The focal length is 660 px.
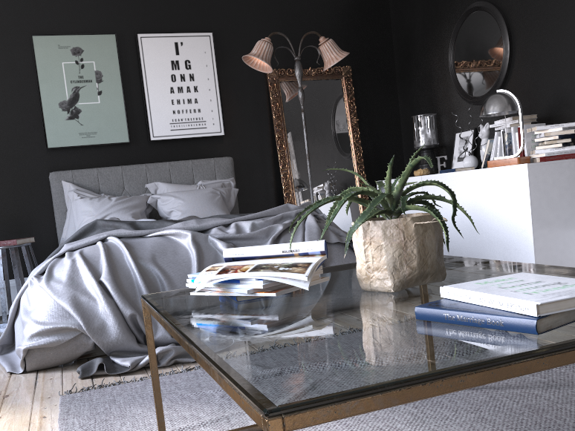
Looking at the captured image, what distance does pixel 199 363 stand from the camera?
132 centimetres

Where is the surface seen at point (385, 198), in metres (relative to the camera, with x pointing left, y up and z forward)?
(-0.27, 0.05, 1.80)

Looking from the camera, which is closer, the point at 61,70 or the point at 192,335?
the point at 192,335

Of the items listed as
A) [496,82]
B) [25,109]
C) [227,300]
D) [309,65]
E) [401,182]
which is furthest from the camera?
[309,65]

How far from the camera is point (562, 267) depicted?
1.82m

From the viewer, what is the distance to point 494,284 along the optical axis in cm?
136

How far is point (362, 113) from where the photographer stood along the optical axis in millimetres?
7509

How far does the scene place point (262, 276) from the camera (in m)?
1.75

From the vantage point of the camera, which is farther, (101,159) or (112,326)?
(101,159)

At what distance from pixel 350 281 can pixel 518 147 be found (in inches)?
147

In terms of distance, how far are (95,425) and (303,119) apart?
4402mm

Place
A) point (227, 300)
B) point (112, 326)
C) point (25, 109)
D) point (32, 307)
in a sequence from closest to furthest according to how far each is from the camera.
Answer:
1. point (227, 300)
2. point (112, 326)
3. point (32, 307)
4. point (25, 109)

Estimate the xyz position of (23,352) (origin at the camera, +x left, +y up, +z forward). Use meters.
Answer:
(1.47, -0.77, 3.68)

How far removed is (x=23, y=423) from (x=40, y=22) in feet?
15.4

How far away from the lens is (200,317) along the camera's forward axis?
5.49 ft

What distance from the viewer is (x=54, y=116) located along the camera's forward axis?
21.0 ft

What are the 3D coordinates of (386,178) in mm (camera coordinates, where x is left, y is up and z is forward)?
(-265, 99, 1756)

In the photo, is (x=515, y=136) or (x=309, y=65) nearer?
(x=515, y=136)

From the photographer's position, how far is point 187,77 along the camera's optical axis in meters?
6.81

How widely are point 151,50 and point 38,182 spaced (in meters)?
1.71

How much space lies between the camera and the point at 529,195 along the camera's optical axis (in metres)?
4.72

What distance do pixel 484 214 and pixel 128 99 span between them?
365 centimetres

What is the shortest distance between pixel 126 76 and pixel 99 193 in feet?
4.00
